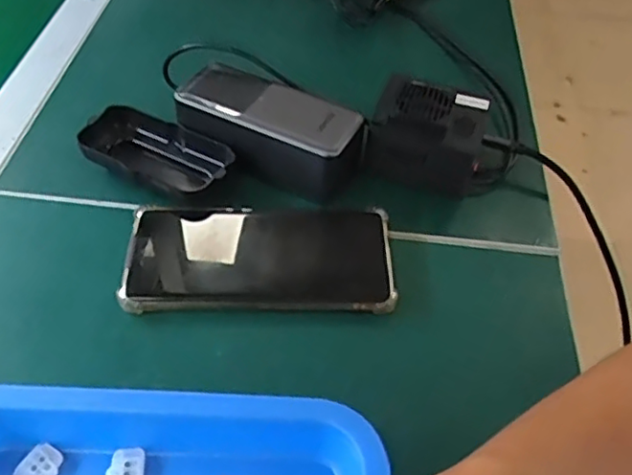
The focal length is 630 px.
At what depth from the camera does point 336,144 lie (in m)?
0.417

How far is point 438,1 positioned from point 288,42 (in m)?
0.194

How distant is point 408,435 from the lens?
1.158 feet

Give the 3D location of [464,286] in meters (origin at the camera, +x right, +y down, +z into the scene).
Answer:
(0.096, 0.032, 0.408)

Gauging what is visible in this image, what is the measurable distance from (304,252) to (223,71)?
0.156 m

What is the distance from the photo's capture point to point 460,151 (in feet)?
1.392

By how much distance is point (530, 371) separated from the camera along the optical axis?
0.368 metres

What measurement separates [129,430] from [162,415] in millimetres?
19

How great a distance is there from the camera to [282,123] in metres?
0.425

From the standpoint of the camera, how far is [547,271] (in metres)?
0.421

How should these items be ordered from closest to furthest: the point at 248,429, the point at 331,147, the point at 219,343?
the point at 248,429
the point at 219,343
the point at 331,147

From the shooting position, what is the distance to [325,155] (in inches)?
16.24

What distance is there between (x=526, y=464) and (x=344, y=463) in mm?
103

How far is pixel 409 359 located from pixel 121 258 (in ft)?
0.625

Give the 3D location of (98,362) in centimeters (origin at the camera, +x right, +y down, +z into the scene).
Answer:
(-12.7, 7.3, 36.8)

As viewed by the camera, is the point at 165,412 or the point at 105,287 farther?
the point at 105,287

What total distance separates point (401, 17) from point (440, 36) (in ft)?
0.137

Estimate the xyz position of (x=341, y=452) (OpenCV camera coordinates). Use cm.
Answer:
(1.3, 10.7, 31.3)

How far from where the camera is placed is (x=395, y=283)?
400mm

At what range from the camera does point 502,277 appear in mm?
415

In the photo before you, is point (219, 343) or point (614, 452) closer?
point (614, 452)

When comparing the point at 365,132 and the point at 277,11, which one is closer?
the point at 365,132

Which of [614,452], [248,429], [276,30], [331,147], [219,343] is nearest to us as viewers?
[614,452]
